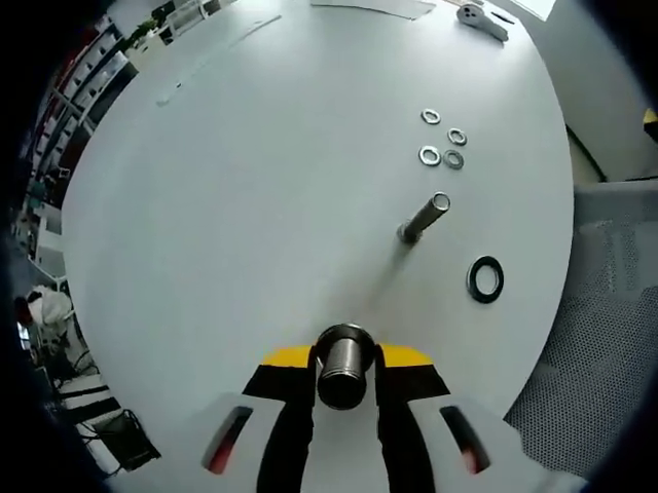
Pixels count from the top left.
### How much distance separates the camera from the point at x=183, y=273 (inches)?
Around 6.3 inches.

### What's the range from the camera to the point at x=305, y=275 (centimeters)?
Around 15.3 centimeters.

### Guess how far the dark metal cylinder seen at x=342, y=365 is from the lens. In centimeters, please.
Around 8.4 centimeters.

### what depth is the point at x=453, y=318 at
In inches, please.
Around 5.6 inches.

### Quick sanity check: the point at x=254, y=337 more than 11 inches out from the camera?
No.

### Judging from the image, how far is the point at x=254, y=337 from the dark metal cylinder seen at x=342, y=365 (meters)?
Around 0.094 meters.

